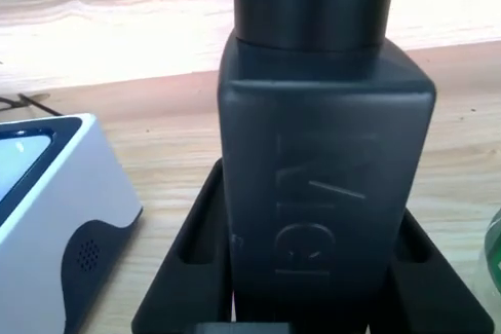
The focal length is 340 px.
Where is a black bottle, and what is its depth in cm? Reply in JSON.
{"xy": [325, 94], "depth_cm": 5.4}
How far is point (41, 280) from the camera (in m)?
0.12
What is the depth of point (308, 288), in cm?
7.8
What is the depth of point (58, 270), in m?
0.13
